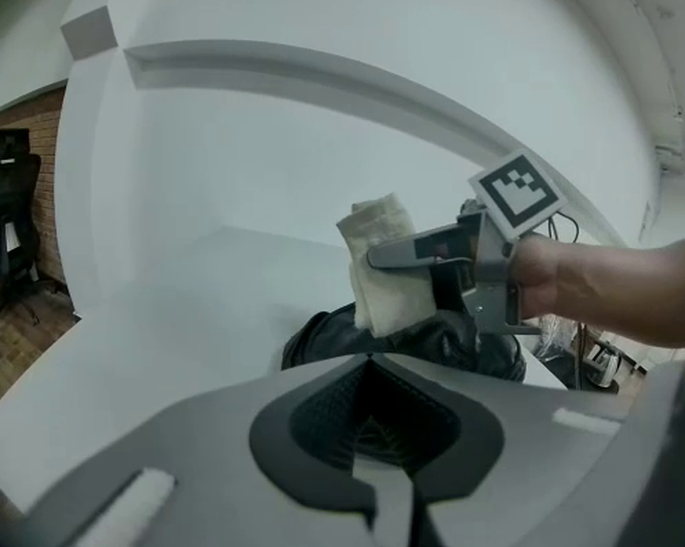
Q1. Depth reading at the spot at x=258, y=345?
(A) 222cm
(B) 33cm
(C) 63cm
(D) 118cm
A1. B

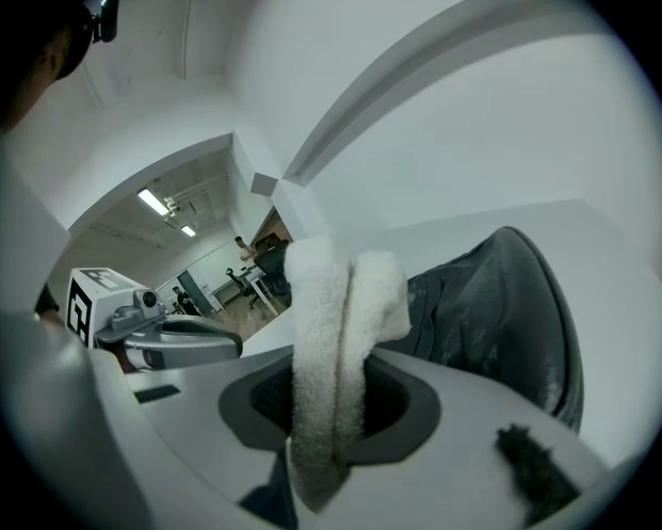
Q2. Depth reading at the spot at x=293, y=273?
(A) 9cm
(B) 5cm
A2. A

